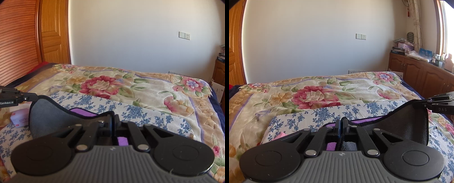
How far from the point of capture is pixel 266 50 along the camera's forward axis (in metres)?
1.139

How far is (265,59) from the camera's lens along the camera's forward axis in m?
1.197

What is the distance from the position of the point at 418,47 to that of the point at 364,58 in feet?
3.138

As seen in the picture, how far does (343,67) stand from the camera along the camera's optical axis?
1597 millimetres

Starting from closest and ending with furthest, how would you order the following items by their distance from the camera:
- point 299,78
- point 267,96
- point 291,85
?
1. point 267,96
2. point 291,85
3. point 299,78

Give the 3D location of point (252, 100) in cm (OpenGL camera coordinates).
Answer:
(-53.8, -1.8, -45.6)

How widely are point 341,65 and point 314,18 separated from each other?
0.837 m

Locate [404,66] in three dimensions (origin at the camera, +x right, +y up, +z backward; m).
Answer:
(0.958, 0.483, -1.372)

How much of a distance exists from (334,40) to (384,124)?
1.467 m

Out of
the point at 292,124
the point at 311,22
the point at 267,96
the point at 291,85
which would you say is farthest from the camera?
the point at 311,22

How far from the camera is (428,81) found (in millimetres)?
973

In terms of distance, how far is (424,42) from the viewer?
3.722 feet

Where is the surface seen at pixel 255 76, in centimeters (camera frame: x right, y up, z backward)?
(-144.1, 34.5, -125.5)

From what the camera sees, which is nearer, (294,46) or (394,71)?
(294,46)

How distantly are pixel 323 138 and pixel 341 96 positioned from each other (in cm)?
51.9

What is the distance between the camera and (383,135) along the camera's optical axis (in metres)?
0.080

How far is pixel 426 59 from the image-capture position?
0.966 m

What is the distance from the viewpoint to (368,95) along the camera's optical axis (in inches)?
23.63

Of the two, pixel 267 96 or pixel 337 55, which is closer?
pixel 267 96

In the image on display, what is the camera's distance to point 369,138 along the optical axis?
7.7 centimetres

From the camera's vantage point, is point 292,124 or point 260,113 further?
point 260,113

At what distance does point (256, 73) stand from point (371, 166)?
1.897 metres

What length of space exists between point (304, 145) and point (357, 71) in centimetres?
170.4
